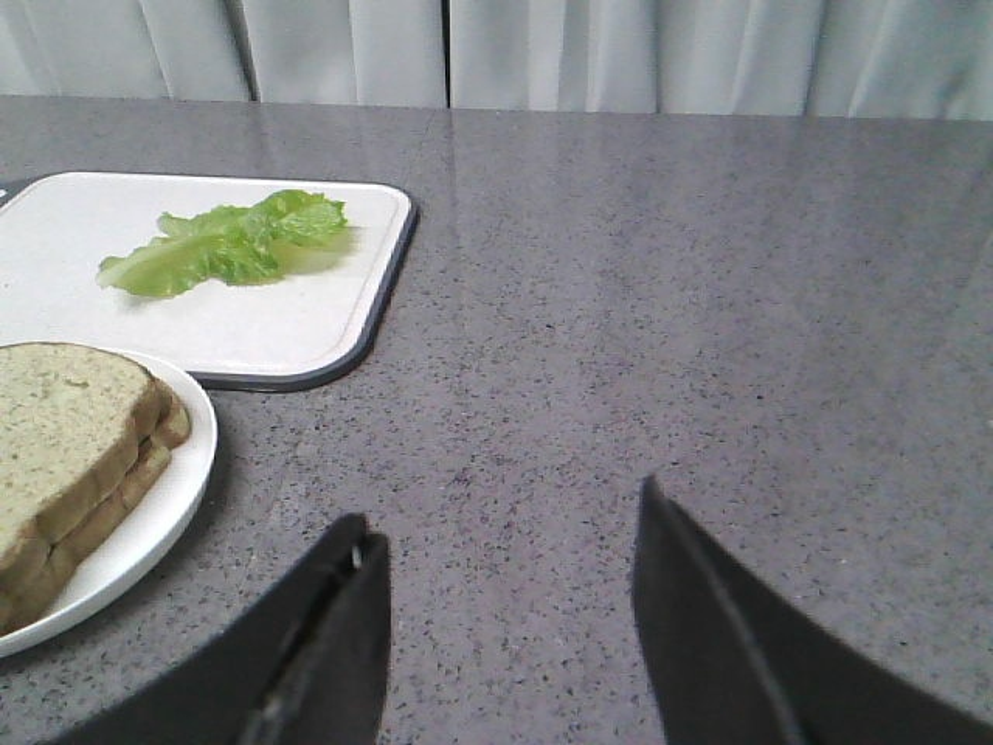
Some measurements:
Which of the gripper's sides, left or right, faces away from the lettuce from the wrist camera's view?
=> right
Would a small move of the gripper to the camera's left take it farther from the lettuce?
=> no
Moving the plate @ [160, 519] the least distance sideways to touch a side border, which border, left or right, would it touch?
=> left
